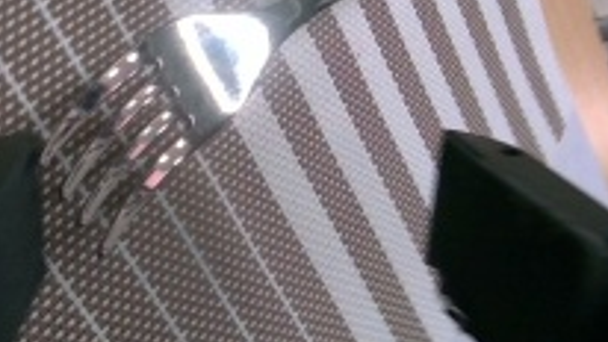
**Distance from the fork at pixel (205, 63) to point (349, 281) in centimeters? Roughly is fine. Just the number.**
7

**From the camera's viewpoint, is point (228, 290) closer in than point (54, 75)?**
nope

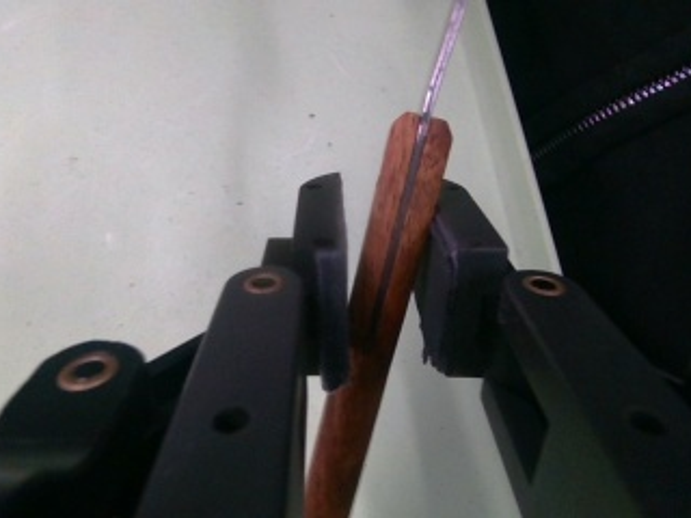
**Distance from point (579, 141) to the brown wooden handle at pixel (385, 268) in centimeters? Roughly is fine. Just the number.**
14

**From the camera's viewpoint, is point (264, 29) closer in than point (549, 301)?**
nope

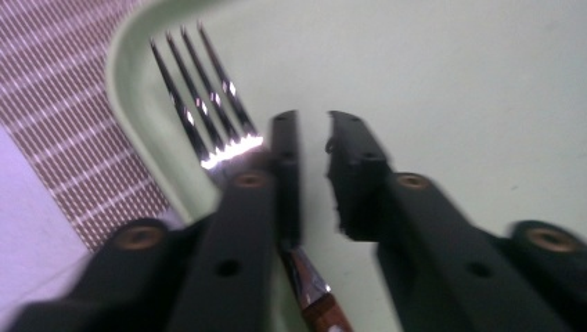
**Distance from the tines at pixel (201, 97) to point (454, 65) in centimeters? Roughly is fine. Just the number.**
12

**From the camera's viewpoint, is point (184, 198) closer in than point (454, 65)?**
yep

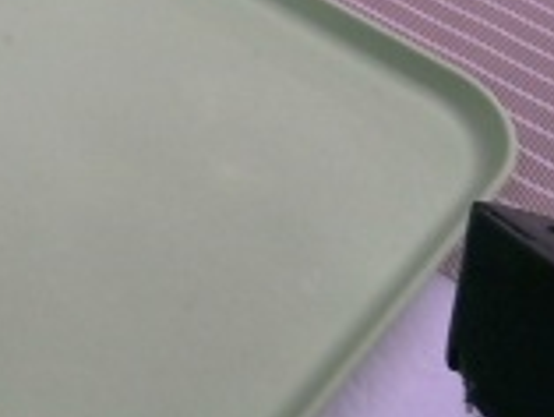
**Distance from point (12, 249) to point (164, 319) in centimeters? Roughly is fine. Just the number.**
5

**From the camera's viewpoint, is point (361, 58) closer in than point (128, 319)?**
nope

